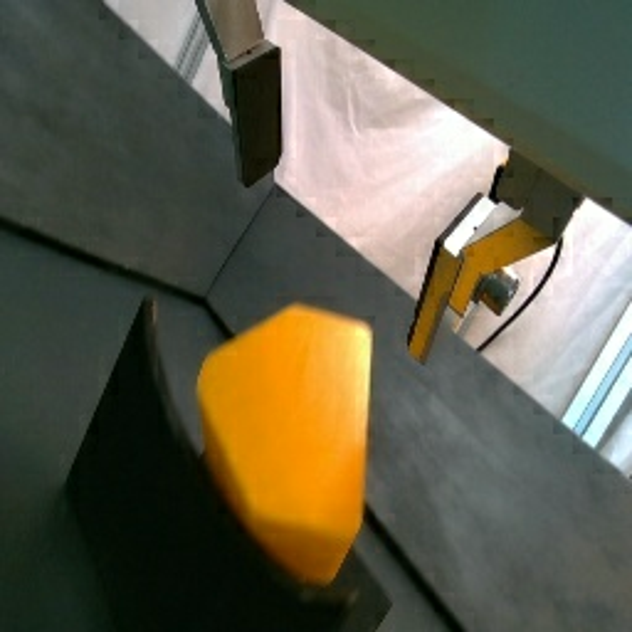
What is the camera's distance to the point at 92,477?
0.16m

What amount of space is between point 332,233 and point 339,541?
456 mm

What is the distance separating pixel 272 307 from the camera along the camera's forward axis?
460mm

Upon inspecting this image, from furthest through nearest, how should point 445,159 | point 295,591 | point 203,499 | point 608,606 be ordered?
1. point 445,159
2. point 608,606
3. point 203,499
4. point 295,591

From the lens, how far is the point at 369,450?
35.6 cm

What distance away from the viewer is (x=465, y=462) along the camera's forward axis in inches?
13.85

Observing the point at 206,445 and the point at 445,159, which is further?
the point at 445,159

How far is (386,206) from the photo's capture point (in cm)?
62.1

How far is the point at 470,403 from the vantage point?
1.274ft

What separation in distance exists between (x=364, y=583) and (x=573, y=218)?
472 millimetres

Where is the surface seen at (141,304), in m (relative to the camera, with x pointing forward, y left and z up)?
(0.161, 0.070, 0.004)

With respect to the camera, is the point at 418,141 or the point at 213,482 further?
the point at 418,141

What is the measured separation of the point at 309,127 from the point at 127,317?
520mm

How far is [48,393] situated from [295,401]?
153mm

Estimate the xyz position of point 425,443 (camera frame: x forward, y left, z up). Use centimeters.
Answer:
(36.2, -11.0, -8.8)

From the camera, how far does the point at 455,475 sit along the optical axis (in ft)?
1.13

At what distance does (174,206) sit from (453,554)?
0.38 m

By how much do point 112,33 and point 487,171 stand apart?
48.5cm

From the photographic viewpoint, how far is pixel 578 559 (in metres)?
0.31

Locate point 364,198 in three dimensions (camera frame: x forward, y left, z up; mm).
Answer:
(645, -93, 150)

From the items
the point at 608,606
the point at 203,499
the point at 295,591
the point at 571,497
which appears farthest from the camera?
the point at 571,497

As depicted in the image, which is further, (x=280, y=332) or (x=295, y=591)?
(x=280, y=332)

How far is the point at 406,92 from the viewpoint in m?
0.65
